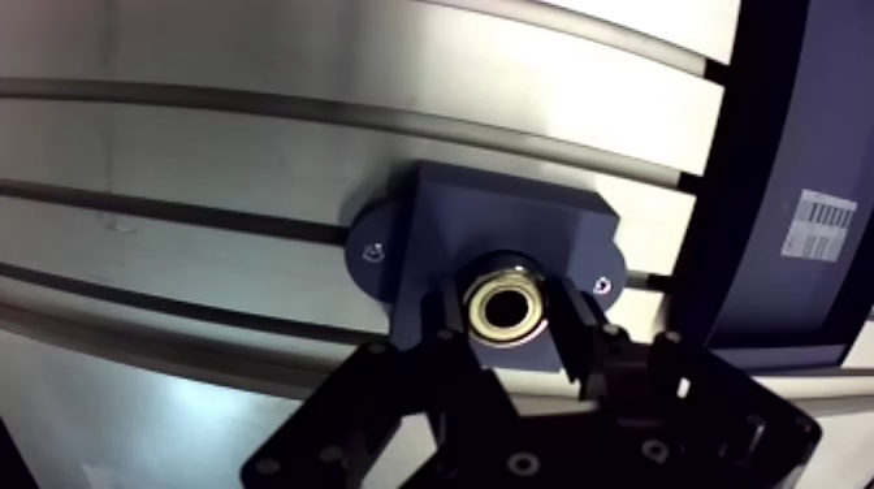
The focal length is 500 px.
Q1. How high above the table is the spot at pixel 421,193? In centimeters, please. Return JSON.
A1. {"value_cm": 2.5}

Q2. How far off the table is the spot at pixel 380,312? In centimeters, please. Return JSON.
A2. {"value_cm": 0.0}

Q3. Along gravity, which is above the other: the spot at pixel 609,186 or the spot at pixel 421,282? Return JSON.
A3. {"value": "spot at pixel 421,282"}

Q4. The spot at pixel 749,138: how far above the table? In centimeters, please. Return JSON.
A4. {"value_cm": 1.5}

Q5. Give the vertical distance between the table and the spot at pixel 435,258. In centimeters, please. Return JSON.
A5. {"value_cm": 2.6}

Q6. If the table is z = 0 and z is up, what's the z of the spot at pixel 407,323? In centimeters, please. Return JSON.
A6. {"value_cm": 2.6}

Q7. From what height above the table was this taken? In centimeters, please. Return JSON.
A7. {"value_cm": 18.0}

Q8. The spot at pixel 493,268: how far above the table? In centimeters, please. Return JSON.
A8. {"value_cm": 3.2}

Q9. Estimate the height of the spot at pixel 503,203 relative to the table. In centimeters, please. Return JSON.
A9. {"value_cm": 2.4}

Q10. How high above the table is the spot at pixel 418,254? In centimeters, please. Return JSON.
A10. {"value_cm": 2.5}

